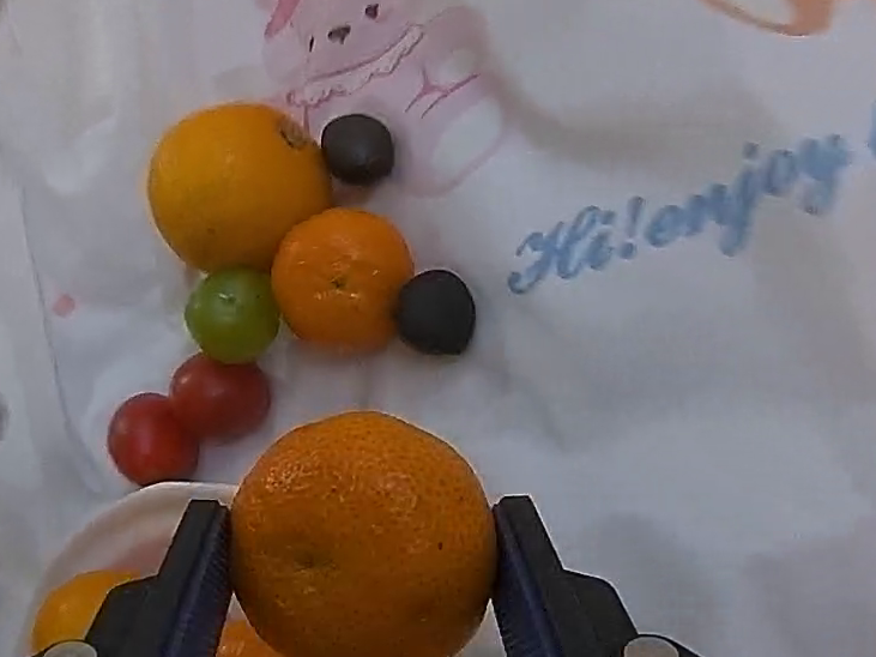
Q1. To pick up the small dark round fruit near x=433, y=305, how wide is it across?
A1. 2.3 cm

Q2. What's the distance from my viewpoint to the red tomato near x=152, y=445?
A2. 23.7 cm

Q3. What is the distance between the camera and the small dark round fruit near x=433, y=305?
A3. 20.6 cm

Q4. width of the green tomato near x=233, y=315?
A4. 2.9 cm

